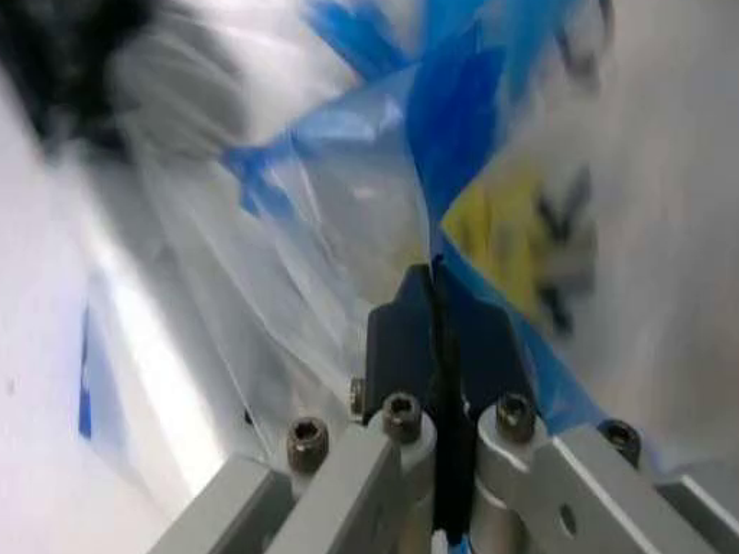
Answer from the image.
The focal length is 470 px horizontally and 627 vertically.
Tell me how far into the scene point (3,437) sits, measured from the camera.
roughly 23.0 centimetres

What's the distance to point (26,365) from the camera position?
roughly 23.5 centimetres

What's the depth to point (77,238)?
roughly 24.8 centimetres

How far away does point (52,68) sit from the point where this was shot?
roughly 22.5 centimetres

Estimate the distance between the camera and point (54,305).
roughly 24.2 centimetres

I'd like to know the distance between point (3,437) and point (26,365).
roughly 2.7 centimetres

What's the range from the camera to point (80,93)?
roughly 23.0 centimetres

